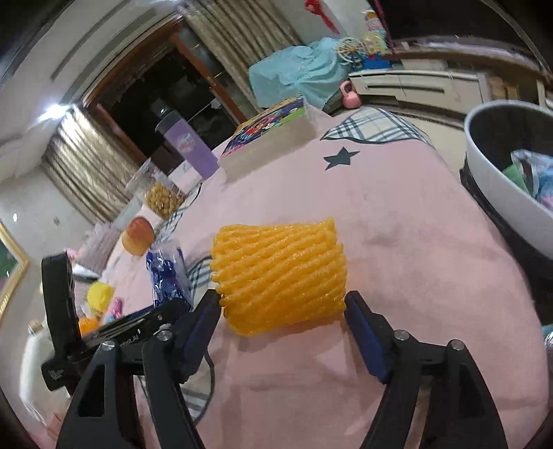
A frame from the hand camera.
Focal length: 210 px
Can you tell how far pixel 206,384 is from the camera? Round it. It's roughly 13 centimetres from the lens.
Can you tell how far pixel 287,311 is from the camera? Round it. It's roughly 11 centimetres from the lens.
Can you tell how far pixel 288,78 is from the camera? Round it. It's roughly 153 centimetres from the lens.
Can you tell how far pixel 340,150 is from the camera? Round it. It's roughly 24 centimetres from the lens.
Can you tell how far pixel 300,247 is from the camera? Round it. It's roughly 12 centimetres from the lens.
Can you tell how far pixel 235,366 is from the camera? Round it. It's roughly 13 centimetres from the lens.
